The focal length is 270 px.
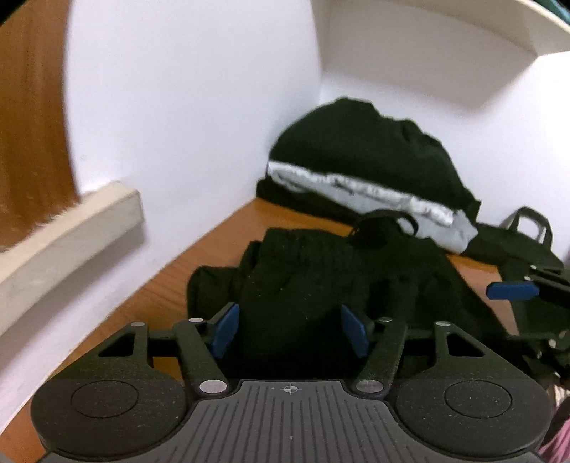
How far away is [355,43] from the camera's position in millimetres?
483

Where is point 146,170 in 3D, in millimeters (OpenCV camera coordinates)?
(-130, -64, 206)

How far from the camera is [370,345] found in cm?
9.4

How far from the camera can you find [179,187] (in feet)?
0.842

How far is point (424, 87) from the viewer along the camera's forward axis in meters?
0.485

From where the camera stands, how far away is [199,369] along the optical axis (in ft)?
0.218

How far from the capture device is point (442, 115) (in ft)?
1.650

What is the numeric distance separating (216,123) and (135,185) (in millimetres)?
128

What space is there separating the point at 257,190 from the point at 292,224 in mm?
98

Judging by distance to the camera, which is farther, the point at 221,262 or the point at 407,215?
the point at 407,215

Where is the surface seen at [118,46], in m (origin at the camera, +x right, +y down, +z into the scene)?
(-0.128, -0.145, 0.124)

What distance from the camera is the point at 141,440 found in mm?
38

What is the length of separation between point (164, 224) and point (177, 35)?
0.619 ft

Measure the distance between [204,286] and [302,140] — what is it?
299 mm

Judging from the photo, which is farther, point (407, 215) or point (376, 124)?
point (376, 124)

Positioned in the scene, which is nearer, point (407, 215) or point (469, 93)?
point (407, 215)

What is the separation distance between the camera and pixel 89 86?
11.9 centimetres

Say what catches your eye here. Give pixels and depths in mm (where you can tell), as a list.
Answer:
- wooden table (160, 284): 246 mm
- crumpled black garment (303, 277)
